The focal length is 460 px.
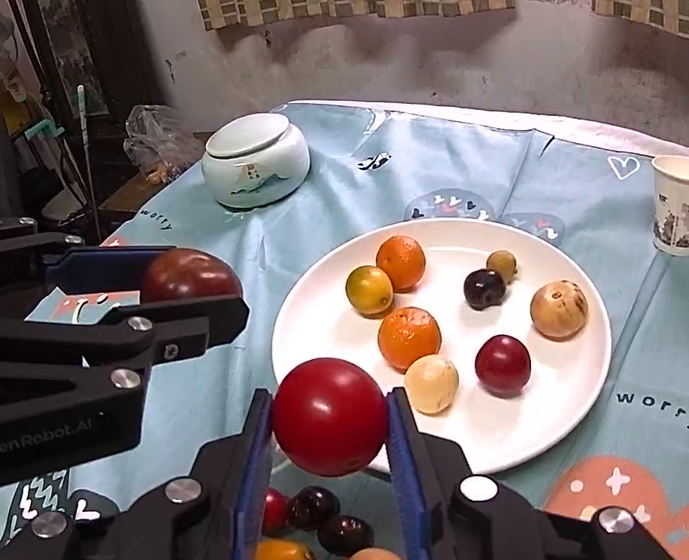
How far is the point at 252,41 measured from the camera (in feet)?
4.149

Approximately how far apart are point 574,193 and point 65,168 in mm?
2088

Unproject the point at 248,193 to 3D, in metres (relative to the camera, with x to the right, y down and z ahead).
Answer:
(-0.113, -0.103, 0.531)

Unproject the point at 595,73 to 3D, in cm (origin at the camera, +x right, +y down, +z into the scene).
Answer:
(57.4, -47.1, 86.7)

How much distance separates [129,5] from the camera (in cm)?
129.6

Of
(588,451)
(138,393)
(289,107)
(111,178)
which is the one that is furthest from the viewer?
(111,178)

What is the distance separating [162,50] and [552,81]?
1317 millimetres

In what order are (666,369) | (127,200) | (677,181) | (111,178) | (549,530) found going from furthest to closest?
(111,178), (127,200), (677,181), (666,369), (549,530)

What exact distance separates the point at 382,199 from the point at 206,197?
0.786 feet

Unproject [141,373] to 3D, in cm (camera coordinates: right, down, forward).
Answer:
(-5.0, 2.3, 10.6)

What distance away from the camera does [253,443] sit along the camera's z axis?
91mm

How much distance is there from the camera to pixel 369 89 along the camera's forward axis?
3.956 feet

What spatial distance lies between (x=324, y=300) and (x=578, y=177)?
329 millimetres

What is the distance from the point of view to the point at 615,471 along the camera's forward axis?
0.243 meters

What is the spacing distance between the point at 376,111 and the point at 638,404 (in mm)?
569

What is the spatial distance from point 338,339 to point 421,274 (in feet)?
0.293

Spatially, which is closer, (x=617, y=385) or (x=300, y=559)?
(x=300, y=559)

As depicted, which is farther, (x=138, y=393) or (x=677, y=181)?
(x=677, y=181)

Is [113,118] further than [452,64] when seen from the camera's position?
Yes

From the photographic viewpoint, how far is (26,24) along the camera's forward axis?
1.382 metres

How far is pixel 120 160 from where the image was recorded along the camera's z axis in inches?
61.08

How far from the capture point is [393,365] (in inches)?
13.44

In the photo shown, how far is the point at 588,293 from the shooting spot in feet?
1.069
